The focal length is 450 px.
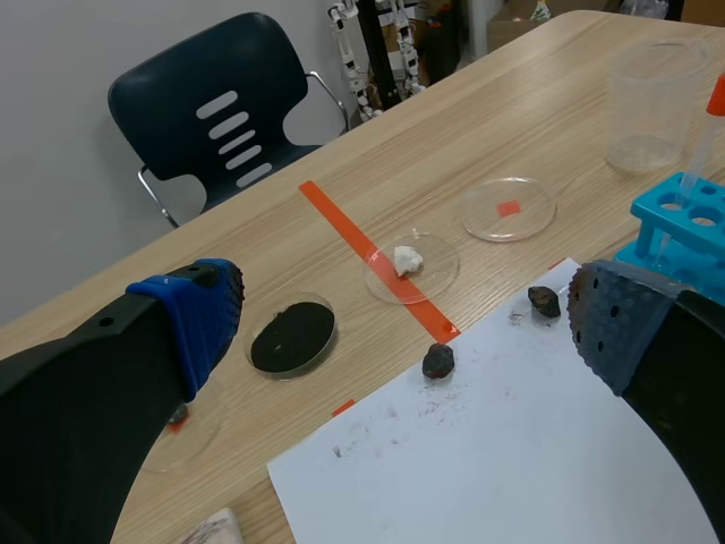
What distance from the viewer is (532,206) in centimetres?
43.8

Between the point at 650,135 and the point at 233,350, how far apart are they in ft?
1.418

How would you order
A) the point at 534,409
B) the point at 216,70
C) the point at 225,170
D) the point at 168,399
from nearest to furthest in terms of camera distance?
the point at 168,399
the point at 534,409
the point at 216,70
the point at 225,170

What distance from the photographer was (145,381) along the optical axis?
82 mm

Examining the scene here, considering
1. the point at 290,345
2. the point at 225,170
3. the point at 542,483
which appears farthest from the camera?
the point at 225,170

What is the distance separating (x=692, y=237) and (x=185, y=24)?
1.219m

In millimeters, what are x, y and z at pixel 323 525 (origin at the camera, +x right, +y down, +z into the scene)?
(-29, 163, 294)

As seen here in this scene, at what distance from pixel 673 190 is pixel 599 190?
0.125 metres

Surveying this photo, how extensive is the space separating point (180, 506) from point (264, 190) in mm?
398

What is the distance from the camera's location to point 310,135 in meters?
2.028

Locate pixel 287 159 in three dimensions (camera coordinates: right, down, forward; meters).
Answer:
(-0.223, -0.339, 1.252)

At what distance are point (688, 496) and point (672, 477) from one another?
11mm

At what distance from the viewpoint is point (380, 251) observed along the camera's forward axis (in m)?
0.457

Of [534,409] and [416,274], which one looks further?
[416,274]

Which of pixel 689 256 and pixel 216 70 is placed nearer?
pixel 689 256

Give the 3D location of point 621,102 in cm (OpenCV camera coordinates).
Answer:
(22.7, -15.9, 39.4)

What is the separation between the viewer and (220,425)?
370 mm

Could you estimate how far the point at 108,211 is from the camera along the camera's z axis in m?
1.113

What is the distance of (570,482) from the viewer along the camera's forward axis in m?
0.270

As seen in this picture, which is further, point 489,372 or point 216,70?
point 216,70

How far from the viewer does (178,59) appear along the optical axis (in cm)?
100.7

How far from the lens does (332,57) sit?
1894 mm

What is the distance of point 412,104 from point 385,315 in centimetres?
37.9
